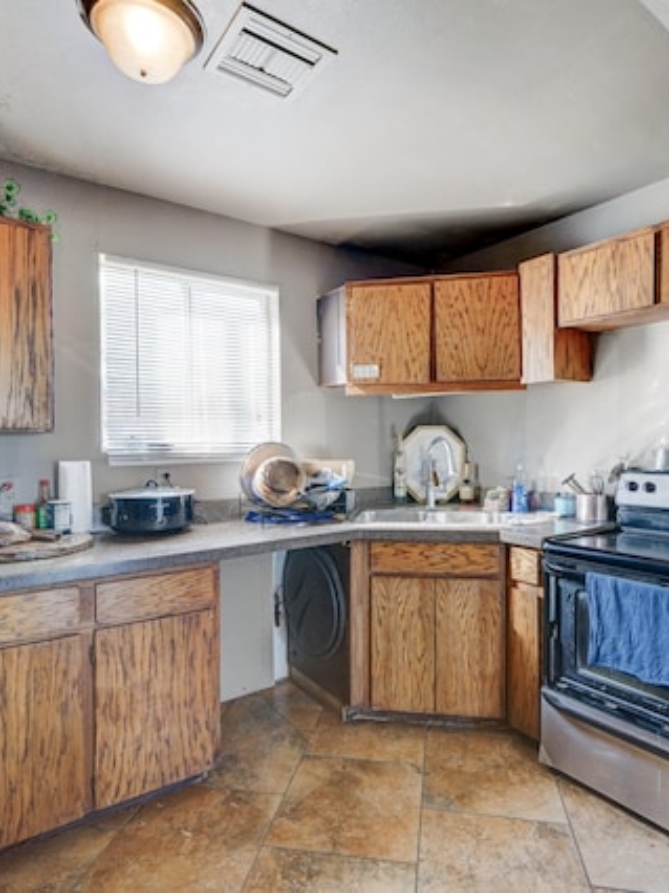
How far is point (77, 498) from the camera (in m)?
2.322
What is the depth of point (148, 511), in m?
2.256
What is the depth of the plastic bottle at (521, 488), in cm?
296.8
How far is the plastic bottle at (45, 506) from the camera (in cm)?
222.3
